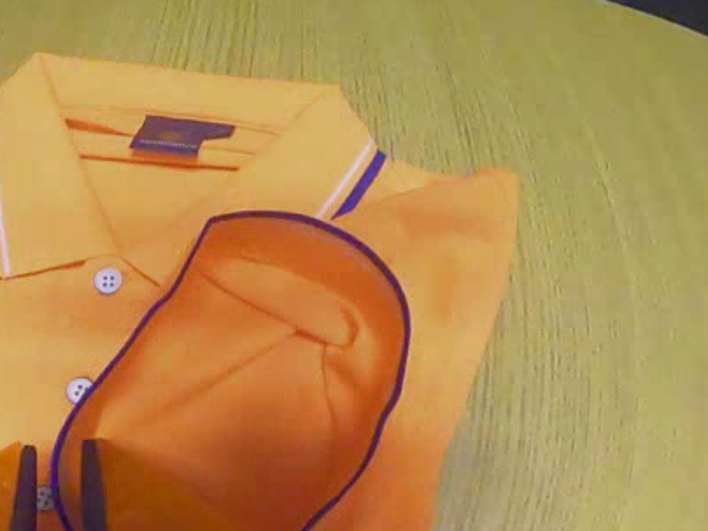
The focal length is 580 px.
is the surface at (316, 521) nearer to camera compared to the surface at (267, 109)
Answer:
Yes
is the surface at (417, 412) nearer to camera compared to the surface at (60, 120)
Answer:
Yes
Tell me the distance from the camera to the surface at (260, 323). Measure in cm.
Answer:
~20.3 centimetres
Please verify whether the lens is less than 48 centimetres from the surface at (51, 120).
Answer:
Yes
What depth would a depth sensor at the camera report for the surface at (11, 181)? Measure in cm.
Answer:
~20.9 centimetres
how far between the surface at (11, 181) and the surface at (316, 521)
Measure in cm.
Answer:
~19.5 centimetres
